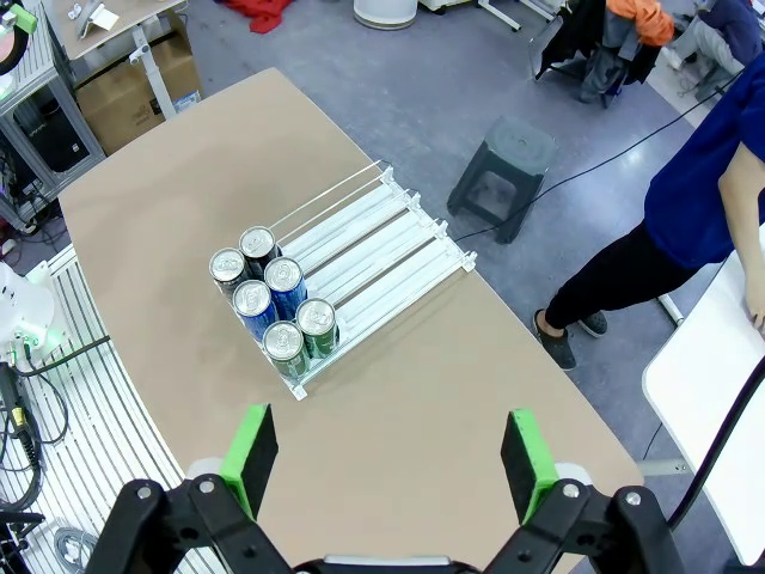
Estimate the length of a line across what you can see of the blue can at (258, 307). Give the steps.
Actual size ≈ 4.6 cm
Edges: (242, 318), (271, 299)
Size in pixels = √((271 − 242)² + (318 − 299)²) = 35 px
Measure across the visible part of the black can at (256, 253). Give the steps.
Actual size ≈ 4.8 cm
Edges: (245, 259), (275, 244)
Size in pixels = √((275 − 245)² + (259 − 244)²) = 34 px
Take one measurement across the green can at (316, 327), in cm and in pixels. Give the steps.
Actual size ≈ 4.5 cm
Edges: (302, 331), (336, 324)
Size in pixels = √((336 − 302)² + (331 − 324)²) = 35 px
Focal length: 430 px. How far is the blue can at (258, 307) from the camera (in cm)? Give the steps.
Depth = focal length × actual size / size in pixels = 430 × 4.6 / 35 = 56.5 cm
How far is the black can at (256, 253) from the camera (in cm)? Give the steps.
Depth = focal length × actual size / size in pixels = 430 × 4.8 / 34 = 60.7 cm
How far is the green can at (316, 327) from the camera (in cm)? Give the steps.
Depth = focal length × actual size / size in pixels = 430 × 4.5 / 35 = 55.3 cm
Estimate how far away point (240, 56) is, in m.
2.116
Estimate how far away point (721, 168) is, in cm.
64.7
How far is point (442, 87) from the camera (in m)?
2.125
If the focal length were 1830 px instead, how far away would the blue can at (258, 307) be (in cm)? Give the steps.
Depth = focal length × actual size / size in pixels = 1830 × 4.6 / 35 = 240.5 cm
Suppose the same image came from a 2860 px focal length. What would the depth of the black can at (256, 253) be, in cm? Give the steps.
Depth = focal length × actual size / size in pixels = 2860 × 4.8 / 34 = 403.8 cm
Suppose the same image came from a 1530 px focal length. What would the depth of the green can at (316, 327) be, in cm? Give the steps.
Depth = focal length × actual size / size in pixels = 1530 × 4.5 / 35 = 196.7 cm
